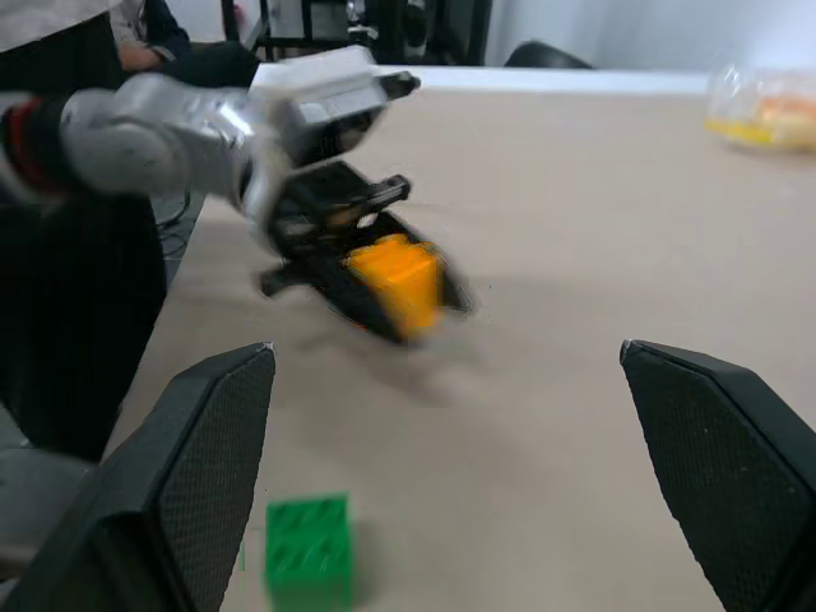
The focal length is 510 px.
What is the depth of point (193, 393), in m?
0.072
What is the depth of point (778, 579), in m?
0.062
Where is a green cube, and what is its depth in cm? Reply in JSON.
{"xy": [307, 551], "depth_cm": 17.1}
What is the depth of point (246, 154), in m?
0.265
